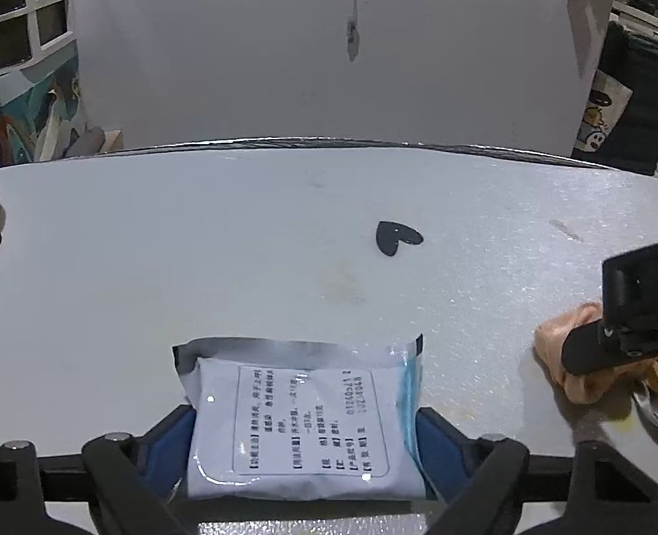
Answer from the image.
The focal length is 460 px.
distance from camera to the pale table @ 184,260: 0.230 m
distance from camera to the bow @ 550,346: 0.182 m
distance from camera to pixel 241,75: 0.865 m
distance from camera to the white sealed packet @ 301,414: 0.145 m
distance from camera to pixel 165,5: 0.748 m
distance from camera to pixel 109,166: 0.304 m
